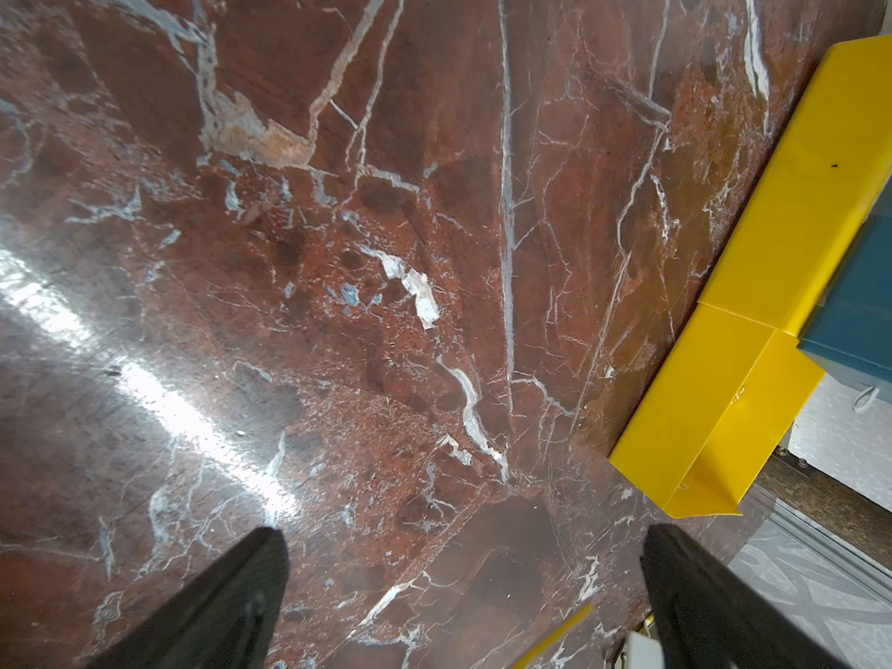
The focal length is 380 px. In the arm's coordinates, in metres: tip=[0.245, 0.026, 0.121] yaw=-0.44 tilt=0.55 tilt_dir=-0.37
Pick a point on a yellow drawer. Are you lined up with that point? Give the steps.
Yellow drawer: at (707, 417)
Spot straight below the gripper: (342, 357)
Error right in the picture ≈ 0.256 m
Error up in the picture ≈ -0.096 m
Picture right, in the arm's axes = (cos(yaw), sin(yaw)) = (cos(-0.44), sin(-0.44)) = (0.905, -0.426)
Picture up, in the arm's axes = (-sin(yaw), cos(yaw)) = (0.426, 0.905)
Move = error right · picture right + error up · picture up = 0.256 · (0.905, -0.426) + (-0.096) · (0.426, 0.905) = (0.191, -0.196) m
Goal = tip + move = (0.245, 0.026) + (0.191, -0.196) = (0.436, -0.170) m
Distance to move = √(0.191² + (-0.196)²) = 0.274 m
Lined up (within 0.02 m)? 0.274 ≥ 0.02, so no
